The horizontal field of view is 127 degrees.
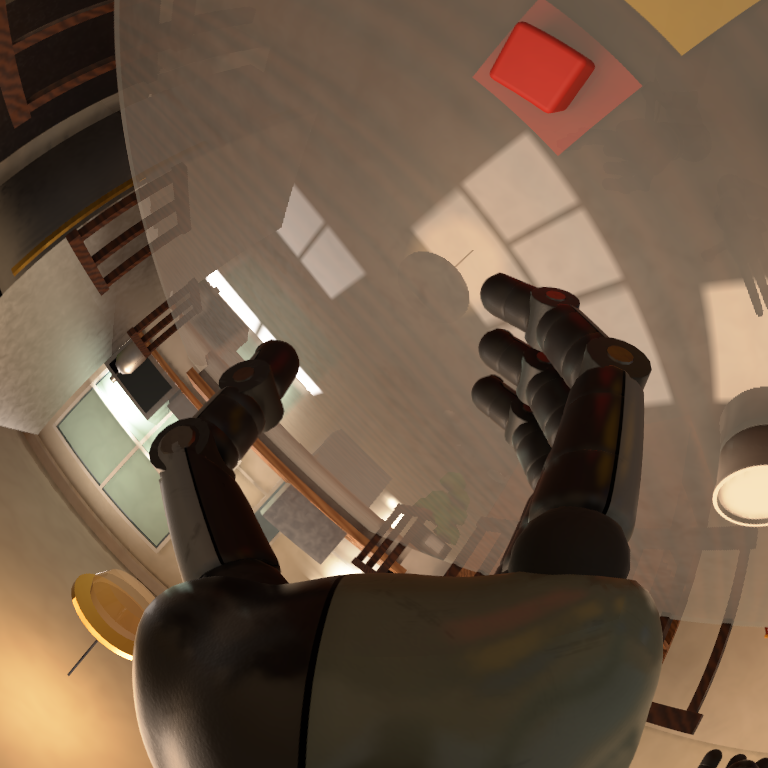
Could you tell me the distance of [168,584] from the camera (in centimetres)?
338.6

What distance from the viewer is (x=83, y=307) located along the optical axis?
55.52 inches

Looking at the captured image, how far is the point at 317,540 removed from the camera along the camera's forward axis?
2215 mm

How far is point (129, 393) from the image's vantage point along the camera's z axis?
7.511ft

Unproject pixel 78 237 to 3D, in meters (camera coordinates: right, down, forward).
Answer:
(-1.066, -0.511, 0.801)

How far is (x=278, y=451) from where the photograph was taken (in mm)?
2233

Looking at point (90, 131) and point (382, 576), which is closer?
point (382, 576)

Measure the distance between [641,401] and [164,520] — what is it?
15.870 feet

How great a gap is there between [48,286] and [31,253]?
25.3 centimetres

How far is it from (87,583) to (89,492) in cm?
322.3

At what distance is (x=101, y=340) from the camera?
179.1 cm

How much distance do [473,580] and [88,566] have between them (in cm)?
441.0

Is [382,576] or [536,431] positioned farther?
[536,431]

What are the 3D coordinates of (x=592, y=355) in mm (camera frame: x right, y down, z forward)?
(48, -7, 69)

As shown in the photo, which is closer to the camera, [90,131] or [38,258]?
[38,258]

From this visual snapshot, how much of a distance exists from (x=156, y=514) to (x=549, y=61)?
4901mm

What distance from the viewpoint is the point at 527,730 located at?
0.018 meters

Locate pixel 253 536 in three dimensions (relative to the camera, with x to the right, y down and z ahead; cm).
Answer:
(-2.9, 3.4, 6.8)

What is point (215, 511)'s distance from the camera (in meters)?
0.069

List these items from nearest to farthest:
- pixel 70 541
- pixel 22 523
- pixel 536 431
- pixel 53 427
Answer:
pixel 536 431 → pixel 22 523 → pixel 70 541 → pixel 53 427

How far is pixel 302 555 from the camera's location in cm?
422.1

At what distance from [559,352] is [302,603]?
0.082 metres

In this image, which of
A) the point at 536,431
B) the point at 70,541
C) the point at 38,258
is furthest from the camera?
the point at 70,541
